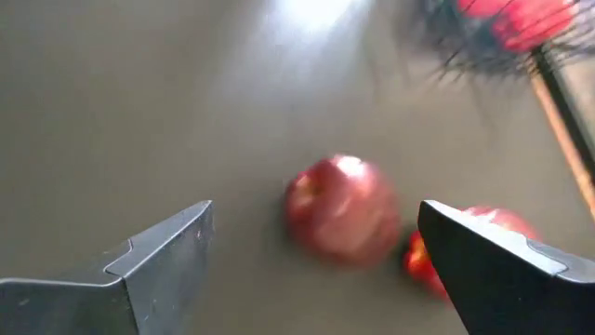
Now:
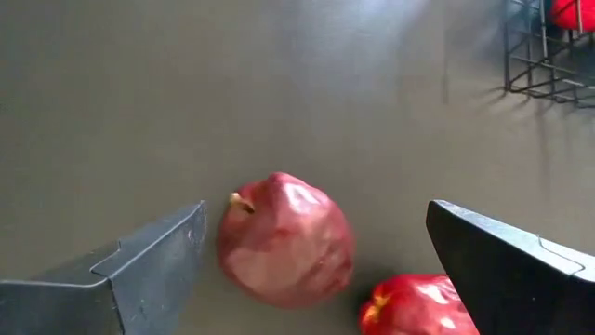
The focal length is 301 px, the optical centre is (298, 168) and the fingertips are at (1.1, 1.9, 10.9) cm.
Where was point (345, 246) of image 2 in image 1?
[390, 207]
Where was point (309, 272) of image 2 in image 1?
[370, 233]
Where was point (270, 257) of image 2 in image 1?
[338, 225]
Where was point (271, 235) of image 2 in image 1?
[336, 207]
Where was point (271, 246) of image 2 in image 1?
[337, 216]
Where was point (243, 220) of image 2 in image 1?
[312, 197]
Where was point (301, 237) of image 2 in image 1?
[360, 206]
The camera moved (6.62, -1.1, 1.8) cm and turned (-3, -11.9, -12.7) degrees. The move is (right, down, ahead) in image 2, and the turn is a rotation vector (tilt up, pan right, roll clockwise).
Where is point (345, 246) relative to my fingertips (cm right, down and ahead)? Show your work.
Same point in image 1: (390, 207)
Lens distortion: small
With the camera's turn undone = (390, 207) rotated by (3, 11.9, 12.7) degrees = (452, 222)
Shift in x = 452 - 345 = 107 px
Pixels from centre = 452 - 298 = 154 px
Depth = (focal length * move right - pixels from centre * move ahead) / shift = (301 * 6.62 - 154 * 1.8) / 107 = (1992.62 - 277.2) / 107 = 1715.42 / 107 = 16.0 cm
Right of the camera = (x - centre x) * depth / focal length = (345 - 298) * 16.0 / 301 = 2.5 cm
Down from the camera = (y - centre y) * depth / focal length = (246 - 168) * 16.0 / 301 = 4.1 cm
Offset = (right, down, depth) - fingertips = (2.5, 4.1, 16.0) - (1.1, 1.9, 10.9) = (1.4, 2.2, 5.1) cm
Is that point where the fingertips would close? no
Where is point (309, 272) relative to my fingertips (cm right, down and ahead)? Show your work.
Same point in image 1: (370, 233)
Lens distortion: small
With the camera's turn undone = (370, 233) rotated by (3, 11.9, 12.7) degrees = (423, 243)
Shift in x = 423 - 309 = 114 px
Pixels from centre = 423 - 298 = 125 px
Depth = (focal length * move right - pixels from centre * move ahead) / shift = (301 * 6.62 - 125 * 1.8) / 114 = (1992.62 - 225) / 114 = 1767.62 / 114 = 15.5 cm
Right of the camera = (x - centre x) * depth / focal length = (309 - 298) * 15.5 / 301 = 0.6 cm
Down from the camera = (y - centre y) * depth / focal length = (272 - 168) * 15.5 / 301 = 5.4 cm
Offset = (right, down, depth) - fingertips = (0.6, 5.4, 15.5) - (1.1, 1.9, 10.9) = (-0.5, 3.5, 4.6) cm
Is that point where the fingertips would close? no
